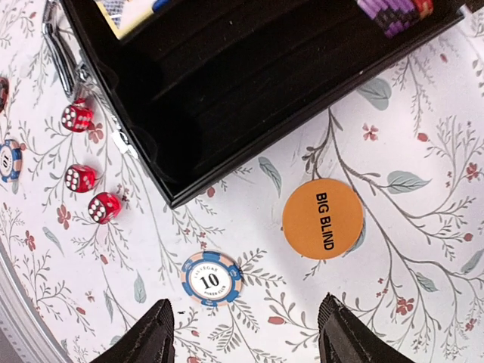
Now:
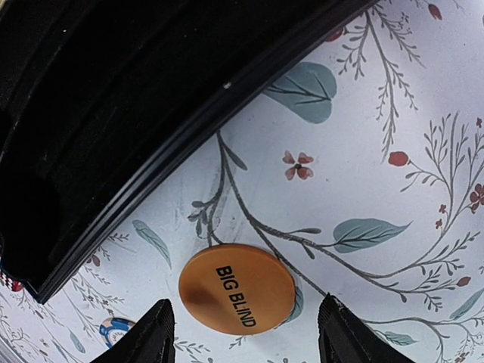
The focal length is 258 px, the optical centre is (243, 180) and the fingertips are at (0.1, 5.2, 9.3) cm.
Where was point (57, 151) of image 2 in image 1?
[213, 97]
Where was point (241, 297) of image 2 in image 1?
[328, 220]
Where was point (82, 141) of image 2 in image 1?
[238, 94]
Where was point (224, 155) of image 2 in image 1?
[330, 120]
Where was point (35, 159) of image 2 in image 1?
[192, 99]
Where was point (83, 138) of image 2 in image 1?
[239, 93]
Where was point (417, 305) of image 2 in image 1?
[438, 250]
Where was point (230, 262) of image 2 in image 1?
[325, 191]
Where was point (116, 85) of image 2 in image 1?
[272, 66]
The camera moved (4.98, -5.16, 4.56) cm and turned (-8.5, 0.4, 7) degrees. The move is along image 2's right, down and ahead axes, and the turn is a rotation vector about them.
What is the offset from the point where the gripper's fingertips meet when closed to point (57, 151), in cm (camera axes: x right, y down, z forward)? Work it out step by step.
In image 1: (213, 97)
Lens distortion: too large to triangulate
Depth by eye ~ 8.3 cm
Right of the camera ~ -7.3 cm
Down from the camera ~ -1.1 cm
From the fingertips = (right, down, depth) - fingertips = (-7.3, -1.1, 8.3) - (0.1, 5.2, 9.3) = (-7.4, -6.3, -1.0) cm
Between the fingers? no
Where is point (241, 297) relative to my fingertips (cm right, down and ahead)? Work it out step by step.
In image 1: (328, 220)
Lens distortion: small
Without the rotation = (328, 220) rotated by (8.5, -0.4, -7) degrees = (327, 171)
Parallax in y = 171 - 297 = -126 px
Pixels from centre = 171 - 180 = -9 px
Depth = (focal length * move down - pixels from centre * move ahead) / parallax = (258 * (-5.16) - (-9) * 4.56) / (-126) = (-1331.28 - (-41.04)) / (-126) = -1290.24 / (-126) = 10.2 cm
Right of the camera ~ -0.1 cm
Down from the camera ~ 5.0 cm
From the fingertips = (right, down, depth) - fingertips = (-0.1, 5.0, 10.2) - (0.1, 5.2, 9.3) = (-0.2, -0.2, 0.9) cm
Between the fingers? maybe
